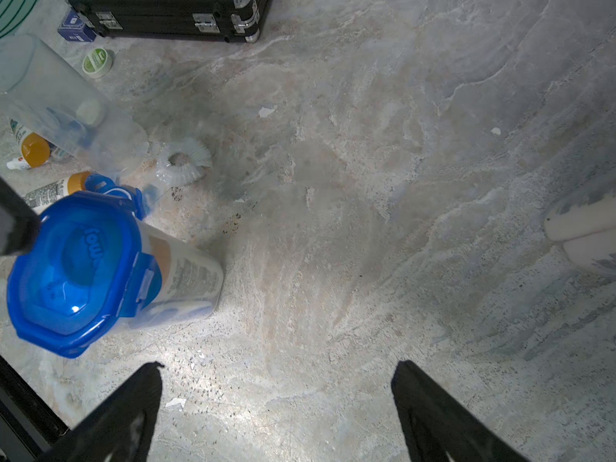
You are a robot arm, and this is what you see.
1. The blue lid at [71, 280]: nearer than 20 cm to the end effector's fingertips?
Yep.
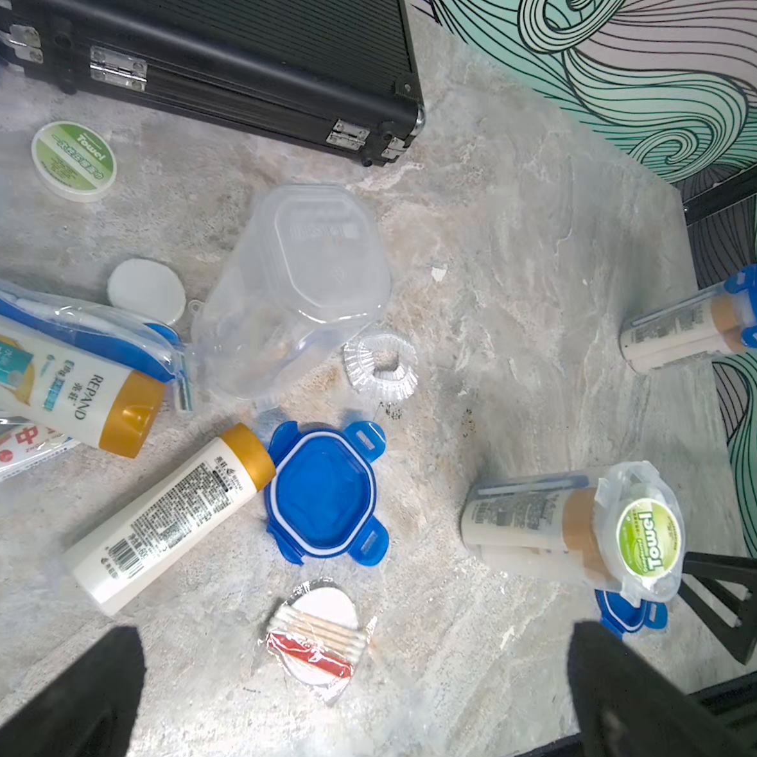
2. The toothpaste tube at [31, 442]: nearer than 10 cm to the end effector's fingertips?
Nope.
